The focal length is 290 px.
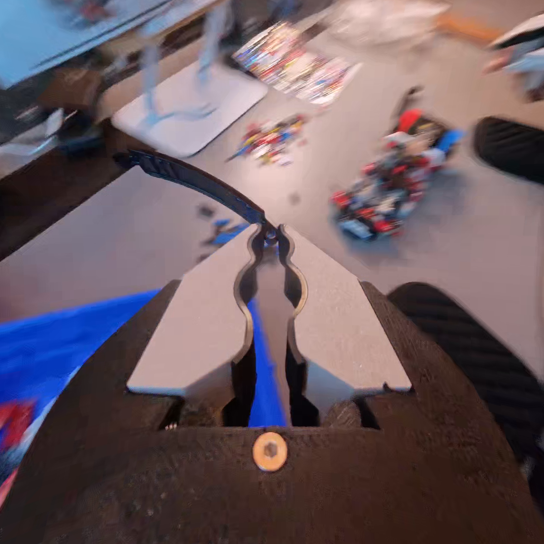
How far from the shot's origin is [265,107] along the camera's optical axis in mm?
496

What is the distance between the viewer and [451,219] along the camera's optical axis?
1.352ft

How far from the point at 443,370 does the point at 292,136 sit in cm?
47.0

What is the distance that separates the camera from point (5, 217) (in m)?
0.36

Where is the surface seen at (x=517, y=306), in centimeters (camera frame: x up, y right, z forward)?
(-4.1, 30.0, 35.8)

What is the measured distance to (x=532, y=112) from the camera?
0.54 meters

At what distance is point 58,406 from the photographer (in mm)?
62

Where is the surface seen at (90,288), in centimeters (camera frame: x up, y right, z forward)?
(-1.7, -20.8, 33.0)

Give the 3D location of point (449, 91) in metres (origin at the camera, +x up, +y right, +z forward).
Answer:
(0.364, 0.353, 0.554)

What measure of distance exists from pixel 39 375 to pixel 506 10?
114.5cm

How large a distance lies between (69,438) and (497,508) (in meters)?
0.08

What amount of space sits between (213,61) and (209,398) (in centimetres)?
66.7

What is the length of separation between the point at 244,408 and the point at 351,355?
22.8 centimetres

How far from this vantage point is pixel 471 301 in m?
0.36

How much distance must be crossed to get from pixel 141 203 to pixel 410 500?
1.365ft

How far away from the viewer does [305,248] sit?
0.11 metres

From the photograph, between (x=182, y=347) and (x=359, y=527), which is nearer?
(x=359, y=527)

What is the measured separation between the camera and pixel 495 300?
360mm

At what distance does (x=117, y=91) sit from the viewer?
1.603ft
